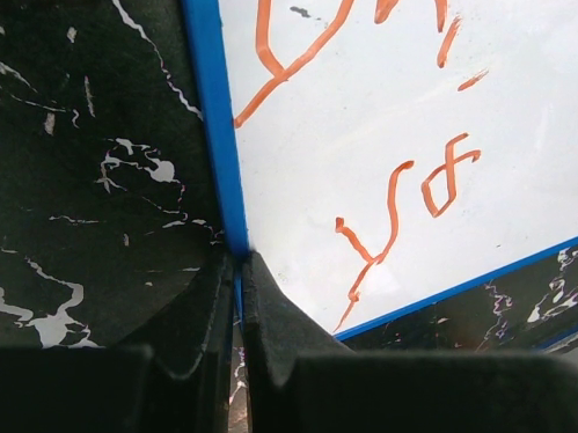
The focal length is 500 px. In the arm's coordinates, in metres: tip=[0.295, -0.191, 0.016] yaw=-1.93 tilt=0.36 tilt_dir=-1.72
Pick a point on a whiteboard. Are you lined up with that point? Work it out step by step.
Whiteboard: at (547, 63)
Spot straight below the gripper: (235, 254)
Gap right in the image ≈ 0.090 m
Gap up in the image ≈ 0.048 m
Image right, in the arm's axes = (cos(yaw), sin(yaw)) = (cos(-1.93), sin(-1.93)) = (-0.352, -0.936)
Image up, in the arm's axes = (-sin(yaw), cos(yaw)) = (0.936, -0.352)
Move = gap right * image right + gap up * image up = 0.090 * (-0.352, -0.936) + 0.048 * (0.936, -0.352) = (0.013, -0.101) m
Goal = tip + move = (0.295, -0.191) + (0.013, -0.101) = (0.308, -0.292) m
Distance to move = sqrt(0.013^2 + (-0.101)^2) = 0.102 m
Lined up (within 0.02 m)? 0.102 >= 0.02, so no
